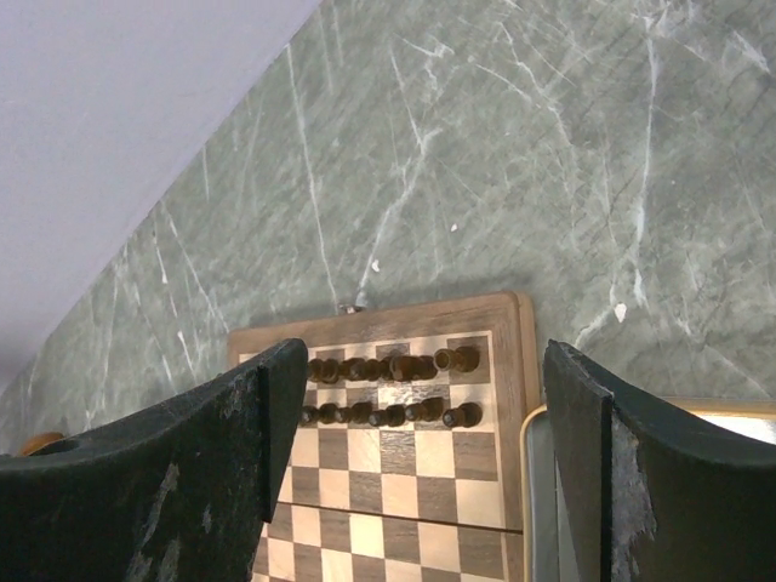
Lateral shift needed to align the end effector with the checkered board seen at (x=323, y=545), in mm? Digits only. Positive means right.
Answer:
-86
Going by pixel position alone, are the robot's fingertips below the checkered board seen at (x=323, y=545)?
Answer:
no
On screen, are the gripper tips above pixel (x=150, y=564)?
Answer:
yes
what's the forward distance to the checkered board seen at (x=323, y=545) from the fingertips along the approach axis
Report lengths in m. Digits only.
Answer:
0.024
